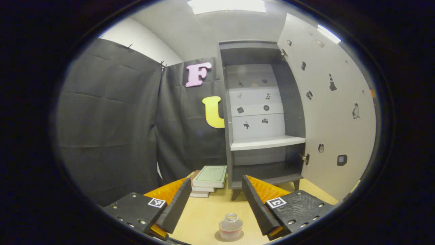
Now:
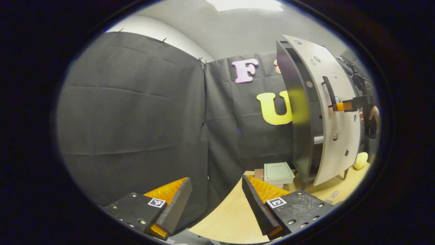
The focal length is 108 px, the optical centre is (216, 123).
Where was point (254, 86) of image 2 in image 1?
[202, 90]
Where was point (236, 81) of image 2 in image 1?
[186, 85]
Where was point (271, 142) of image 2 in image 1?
[214, 145]
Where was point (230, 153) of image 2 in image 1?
[177, 154]
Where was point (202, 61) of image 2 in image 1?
[163, 64]
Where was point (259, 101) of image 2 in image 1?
[204, 105]
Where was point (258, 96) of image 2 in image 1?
[204, 100]
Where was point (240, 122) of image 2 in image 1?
[185, 125]
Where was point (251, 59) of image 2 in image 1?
[206, 62]
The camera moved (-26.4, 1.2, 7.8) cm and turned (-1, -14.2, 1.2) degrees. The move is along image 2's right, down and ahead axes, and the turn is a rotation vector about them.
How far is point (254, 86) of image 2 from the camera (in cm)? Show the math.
Match in image 1: (202, 90)
Lens distortion: too large to triangulate
Depth by eye ~ 96.1 cm
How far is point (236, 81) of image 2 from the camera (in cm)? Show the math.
Match in image 1: (186, 85)
Lens distortion: too large to triangulate
Depth by eye ~ 103.4 cm
